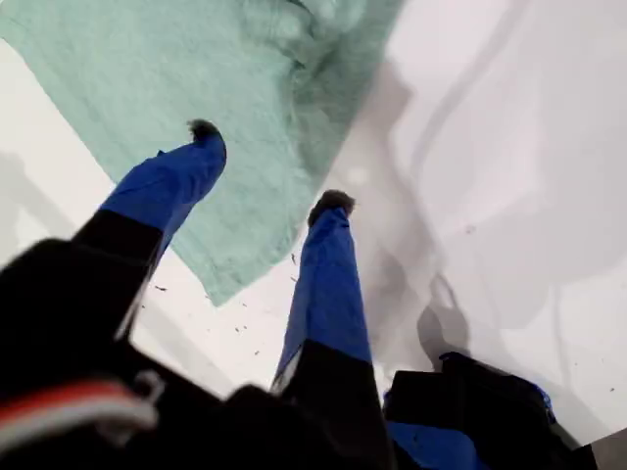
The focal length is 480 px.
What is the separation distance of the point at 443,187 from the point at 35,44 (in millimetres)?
298

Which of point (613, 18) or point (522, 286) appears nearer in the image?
point (613, 18)

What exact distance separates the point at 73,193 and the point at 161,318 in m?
0.12

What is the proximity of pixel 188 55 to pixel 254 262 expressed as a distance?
150mm

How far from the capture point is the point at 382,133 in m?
0.29

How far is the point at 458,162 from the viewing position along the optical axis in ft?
0.91

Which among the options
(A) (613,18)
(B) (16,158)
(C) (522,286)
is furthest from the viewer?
(B) (16,158)

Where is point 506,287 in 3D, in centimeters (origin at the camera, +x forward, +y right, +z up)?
(28.6, 11.6, -3.1)

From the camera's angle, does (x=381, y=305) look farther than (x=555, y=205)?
Yes

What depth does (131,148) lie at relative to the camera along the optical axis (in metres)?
0.35

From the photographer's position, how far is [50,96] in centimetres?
35.5

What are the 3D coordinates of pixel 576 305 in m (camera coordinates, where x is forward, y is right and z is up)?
(0.261, 0.143, -0.038)

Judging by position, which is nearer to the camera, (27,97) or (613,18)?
(613,18)

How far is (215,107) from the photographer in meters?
0.32

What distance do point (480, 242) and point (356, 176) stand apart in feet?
0.28

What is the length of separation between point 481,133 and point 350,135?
78mm

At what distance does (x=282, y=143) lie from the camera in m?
0.31

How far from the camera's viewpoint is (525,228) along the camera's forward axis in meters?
0.26

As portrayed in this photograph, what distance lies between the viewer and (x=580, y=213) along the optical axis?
24.2cm

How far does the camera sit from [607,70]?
0.690 feet

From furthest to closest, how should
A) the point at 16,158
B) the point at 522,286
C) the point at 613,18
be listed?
1. the point at 16,158
2. the point at 522,286
3. the point at 613,18

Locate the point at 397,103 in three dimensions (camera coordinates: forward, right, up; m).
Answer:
(0.280, 0.050, 0.077)

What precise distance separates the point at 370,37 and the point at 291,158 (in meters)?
0.09
